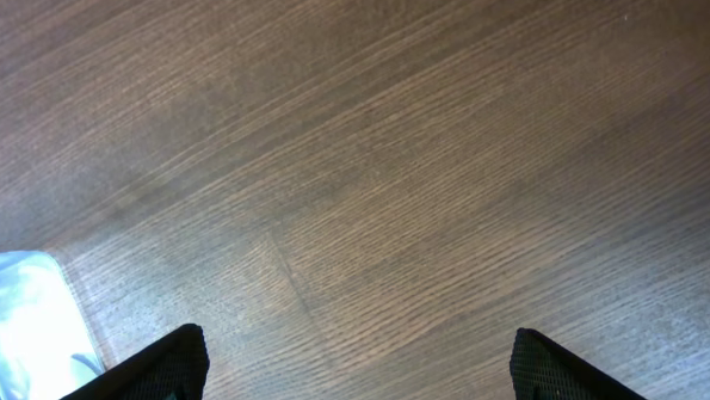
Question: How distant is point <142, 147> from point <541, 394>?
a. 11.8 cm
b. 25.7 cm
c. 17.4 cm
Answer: b.

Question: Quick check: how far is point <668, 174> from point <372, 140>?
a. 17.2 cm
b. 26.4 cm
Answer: a.

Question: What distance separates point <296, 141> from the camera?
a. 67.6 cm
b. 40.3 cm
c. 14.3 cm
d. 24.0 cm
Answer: d.

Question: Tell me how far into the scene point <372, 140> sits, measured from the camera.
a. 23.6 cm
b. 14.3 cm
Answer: a.

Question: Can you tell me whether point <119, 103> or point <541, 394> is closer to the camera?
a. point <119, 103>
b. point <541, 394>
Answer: b.

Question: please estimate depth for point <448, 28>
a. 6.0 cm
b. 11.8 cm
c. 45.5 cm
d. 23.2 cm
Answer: d.

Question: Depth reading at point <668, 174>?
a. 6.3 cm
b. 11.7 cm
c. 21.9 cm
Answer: c.

